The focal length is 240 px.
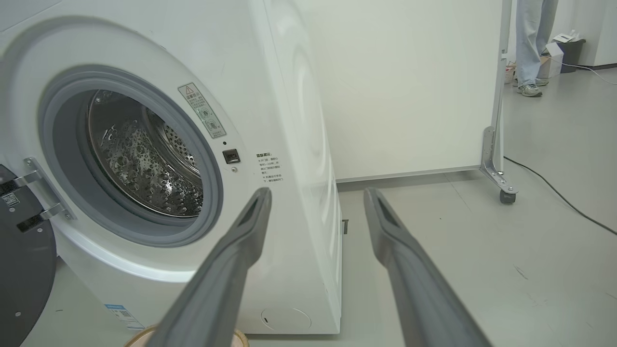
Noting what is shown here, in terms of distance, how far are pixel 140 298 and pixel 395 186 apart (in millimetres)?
925

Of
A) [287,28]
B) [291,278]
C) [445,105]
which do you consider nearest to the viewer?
[287,28]

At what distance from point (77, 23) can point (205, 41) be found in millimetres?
167

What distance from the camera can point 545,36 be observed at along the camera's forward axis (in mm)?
1596

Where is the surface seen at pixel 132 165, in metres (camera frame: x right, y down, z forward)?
(-0.413, -0.019, 0.551)

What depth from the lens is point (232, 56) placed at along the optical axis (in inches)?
10.29

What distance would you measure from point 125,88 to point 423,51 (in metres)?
0.775

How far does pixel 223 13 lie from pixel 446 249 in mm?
762

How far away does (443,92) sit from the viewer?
780 mm

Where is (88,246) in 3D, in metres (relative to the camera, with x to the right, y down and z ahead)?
(-0.442, 0.147, 0.461)

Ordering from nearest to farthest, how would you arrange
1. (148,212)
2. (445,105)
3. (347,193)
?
(148,212) < (445,105) < (347,193)

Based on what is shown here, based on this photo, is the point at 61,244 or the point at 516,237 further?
the point at 516,237

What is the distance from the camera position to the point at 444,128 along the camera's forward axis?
0.844 meters

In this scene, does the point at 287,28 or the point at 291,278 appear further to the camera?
the point at 291,278

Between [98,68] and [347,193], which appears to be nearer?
[98,68]

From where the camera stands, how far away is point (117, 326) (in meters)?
0.641

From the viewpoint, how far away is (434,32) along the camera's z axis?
2.278 ft

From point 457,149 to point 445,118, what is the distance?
0.138m

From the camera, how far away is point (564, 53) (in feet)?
6.202

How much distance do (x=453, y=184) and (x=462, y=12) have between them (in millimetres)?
598

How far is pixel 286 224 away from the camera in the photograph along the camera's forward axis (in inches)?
14.49

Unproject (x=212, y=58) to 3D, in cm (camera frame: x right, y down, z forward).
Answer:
(-10.8, -12.9, 26.5)

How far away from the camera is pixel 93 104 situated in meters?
0.421
